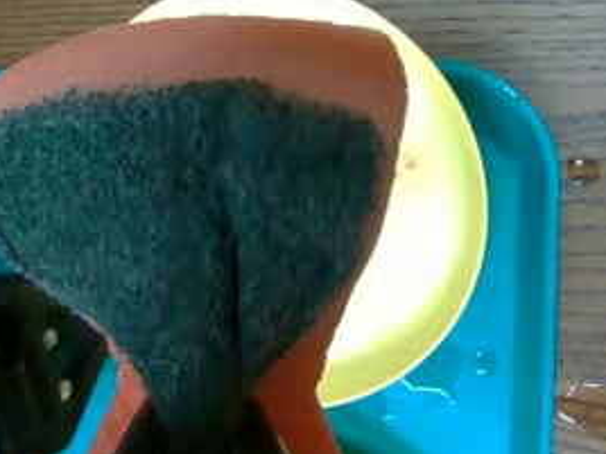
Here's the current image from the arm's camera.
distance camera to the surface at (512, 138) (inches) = 11.9
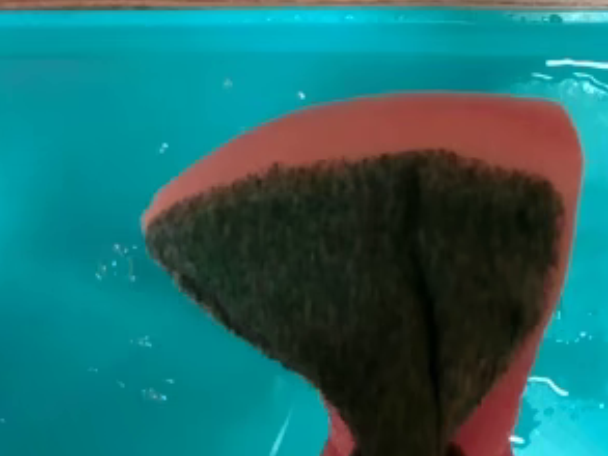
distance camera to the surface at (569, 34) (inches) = 8.3
